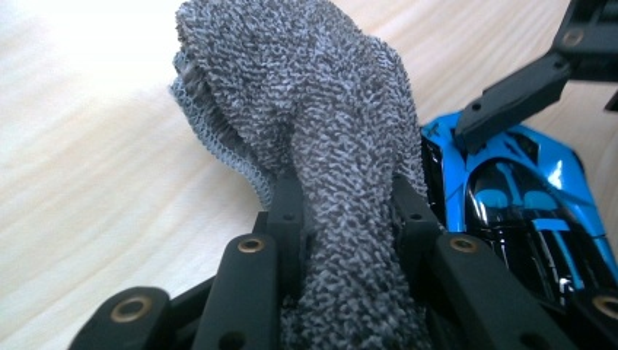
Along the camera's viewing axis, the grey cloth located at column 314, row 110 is 80mm out.
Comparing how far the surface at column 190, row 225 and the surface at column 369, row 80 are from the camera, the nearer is the surface at column 369, row 80.
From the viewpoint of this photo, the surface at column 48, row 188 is 128mm away.
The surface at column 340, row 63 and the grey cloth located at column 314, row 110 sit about 16mm from each other.
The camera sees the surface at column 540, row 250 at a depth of 100mm.
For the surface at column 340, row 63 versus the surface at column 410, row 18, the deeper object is the surface at column 410, row 18.
